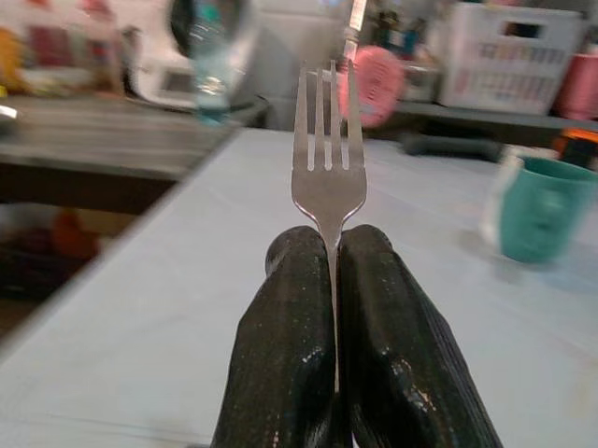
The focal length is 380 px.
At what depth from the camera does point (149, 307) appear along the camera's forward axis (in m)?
0.26

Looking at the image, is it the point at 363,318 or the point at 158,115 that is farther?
the point at 158,115

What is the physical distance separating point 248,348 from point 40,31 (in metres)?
1.29

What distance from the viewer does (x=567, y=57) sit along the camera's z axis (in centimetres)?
71.3

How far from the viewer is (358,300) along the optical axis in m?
0.07

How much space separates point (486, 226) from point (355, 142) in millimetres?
337

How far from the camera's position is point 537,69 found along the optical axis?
72.4 centimetres

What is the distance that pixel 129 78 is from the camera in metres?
1.06

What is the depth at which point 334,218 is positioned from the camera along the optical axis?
0.361 ft

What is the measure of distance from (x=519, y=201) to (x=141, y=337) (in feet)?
1.09

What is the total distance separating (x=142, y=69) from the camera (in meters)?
0.91

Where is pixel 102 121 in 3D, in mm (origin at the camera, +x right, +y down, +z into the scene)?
(-405, -199, 780)

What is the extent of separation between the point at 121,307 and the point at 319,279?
0.763ft

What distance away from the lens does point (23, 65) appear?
3.345 ft

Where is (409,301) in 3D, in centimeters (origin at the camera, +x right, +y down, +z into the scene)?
(1.9, 1.5, 6.5)

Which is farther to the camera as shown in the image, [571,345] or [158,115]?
[158,115]

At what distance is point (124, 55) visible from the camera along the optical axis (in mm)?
1045

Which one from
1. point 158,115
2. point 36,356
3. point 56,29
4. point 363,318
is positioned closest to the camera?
point 363,318

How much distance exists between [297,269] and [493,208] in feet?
1.22

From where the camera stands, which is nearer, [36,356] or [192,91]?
[36,356]

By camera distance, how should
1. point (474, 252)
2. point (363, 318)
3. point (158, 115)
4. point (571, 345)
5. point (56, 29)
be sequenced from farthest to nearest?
1. point (56, 29)
2. point (158, 115)
3. point (474, 252)
4. point (571, 345)
5. point (363, 318)

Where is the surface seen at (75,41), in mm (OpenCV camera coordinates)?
(-653, -517, 1106)

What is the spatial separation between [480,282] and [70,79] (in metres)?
1.04
